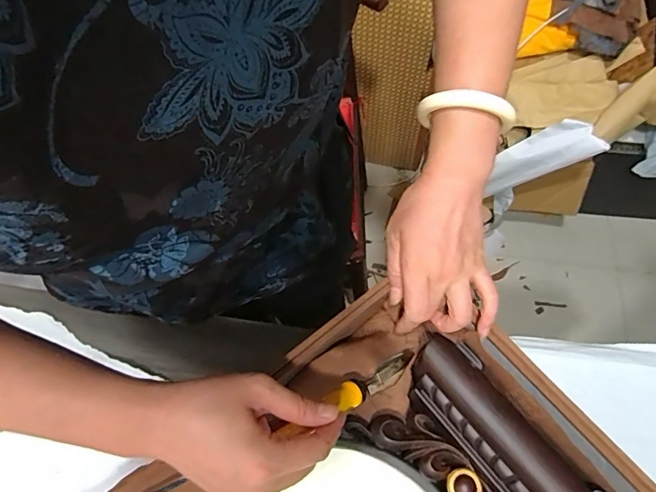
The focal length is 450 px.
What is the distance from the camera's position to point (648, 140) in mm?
1114

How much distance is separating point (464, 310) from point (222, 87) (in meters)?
0.284

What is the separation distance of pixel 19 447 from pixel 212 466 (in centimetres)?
35.6

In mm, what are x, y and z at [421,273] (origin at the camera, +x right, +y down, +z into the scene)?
(79, 22, 385)

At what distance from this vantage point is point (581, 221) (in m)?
1.464

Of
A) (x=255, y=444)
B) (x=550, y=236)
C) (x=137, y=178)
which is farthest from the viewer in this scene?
(x=550, y=236)

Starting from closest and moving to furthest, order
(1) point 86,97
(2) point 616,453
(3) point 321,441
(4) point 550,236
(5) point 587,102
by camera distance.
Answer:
(1) point 86,97
(3) point 321,441
(2) point 616,453
(5) point 587,102
(4) point 550,236

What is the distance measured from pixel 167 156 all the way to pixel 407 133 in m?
1.292

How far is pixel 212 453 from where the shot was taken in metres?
0.292

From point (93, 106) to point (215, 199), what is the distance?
0.087 m

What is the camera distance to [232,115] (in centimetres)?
20.2

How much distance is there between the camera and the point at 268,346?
0.576 metres

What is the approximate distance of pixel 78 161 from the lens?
0.187 metres

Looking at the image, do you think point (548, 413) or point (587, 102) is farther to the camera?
point (587, 102)

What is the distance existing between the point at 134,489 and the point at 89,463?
0.192 meters

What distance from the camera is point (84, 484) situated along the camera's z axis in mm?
493

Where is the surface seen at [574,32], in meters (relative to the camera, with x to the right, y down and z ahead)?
(0.557, -0.486, 1.005)

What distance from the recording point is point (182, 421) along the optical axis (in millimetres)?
301

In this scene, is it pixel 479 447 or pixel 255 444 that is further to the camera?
pixel 479 447

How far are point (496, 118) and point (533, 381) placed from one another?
0.737 feet

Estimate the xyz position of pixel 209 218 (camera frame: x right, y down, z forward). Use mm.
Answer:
(-72, -17, 271)

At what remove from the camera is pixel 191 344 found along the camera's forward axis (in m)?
0.568
